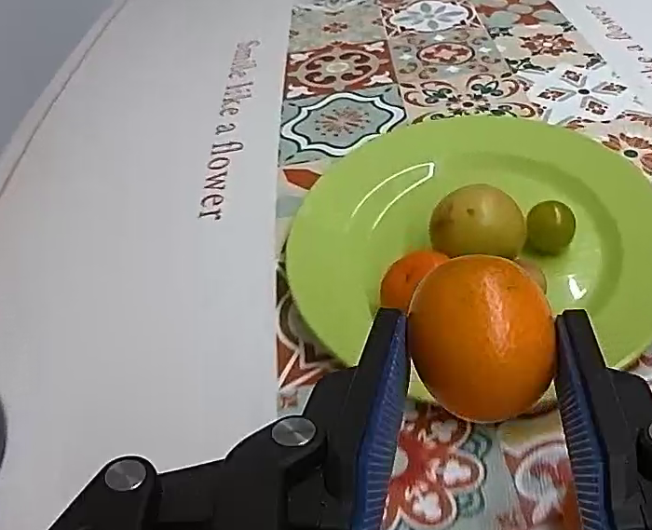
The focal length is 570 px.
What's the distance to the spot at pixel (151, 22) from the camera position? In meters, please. 0.664 meters.
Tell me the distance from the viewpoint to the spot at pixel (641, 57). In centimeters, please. 44.7 centimeters.
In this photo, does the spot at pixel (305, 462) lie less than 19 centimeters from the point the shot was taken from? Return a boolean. True
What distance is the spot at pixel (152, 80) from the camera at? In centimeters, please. 54.6 centimeters.
